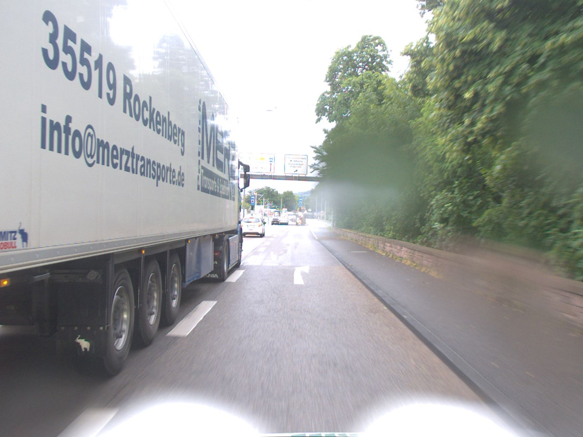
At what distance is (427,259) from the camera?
16212mm

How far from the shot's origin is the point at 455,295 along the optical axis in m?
11.0

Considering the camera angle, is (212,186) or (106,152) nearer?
(106,152)

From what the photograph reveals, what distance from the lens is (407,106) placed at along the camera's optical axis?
980 inches

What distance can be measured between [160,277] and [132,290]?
118 cm

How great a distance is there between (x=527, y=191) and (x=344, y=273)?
5.86m

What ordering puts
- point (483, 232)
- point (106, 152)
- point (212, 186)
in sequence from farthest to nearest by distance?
point (483, 232), point (212, 186), point (106, 152)

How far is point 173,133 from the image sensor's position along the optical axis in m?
7.45

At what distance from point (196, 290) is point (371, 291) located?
11.7 feet

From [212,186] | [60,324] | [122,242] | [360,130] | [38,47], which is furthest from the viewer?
[360,130]

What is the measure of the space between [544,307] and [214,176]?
6.19 metres

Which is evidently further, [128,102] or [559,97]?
[559,97]

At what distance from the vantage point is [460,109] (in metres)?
12.0

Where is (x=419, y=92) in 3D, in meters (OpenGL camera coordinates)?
(4.55, 4.28, -20.81)

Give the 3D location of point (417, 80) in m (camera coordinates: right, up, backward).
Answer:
(4.44, 4.65, -20.60)

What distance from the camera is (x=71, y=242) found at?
13.6 feet

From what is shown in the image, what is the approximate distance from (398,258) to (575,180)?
11.4 meters

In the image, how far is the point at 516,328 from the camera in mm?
7757

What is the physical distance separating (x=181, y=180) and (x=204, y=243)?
106 inches

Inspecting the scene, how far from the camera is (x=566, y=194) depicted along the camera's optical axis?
9.33 metres

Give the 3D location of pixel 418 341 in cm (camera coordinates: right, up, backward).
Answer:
(157, -146, -728)

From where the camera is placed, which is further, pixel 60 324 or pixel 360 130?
pixel 360 130

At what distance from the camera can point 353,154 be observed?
27171 millimetres
